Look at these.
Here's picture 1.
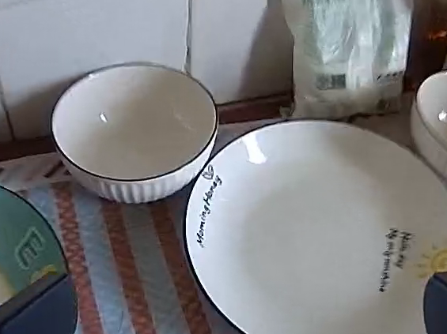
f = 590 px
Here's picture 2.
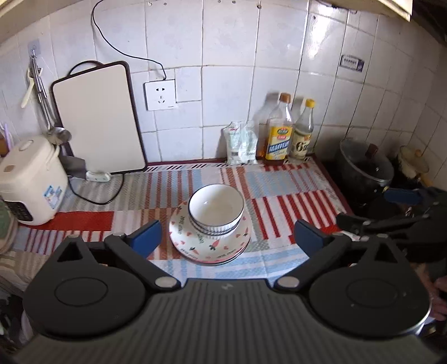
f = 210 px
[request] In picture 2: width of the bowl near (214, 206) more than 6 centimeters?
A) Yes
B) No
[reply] A
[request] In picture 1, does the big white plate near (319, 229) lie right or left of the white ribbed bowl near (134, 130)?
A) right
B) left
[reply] A
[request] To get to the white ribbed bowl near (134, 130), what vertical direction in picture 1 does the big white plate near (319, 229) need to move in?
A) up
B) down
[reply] A
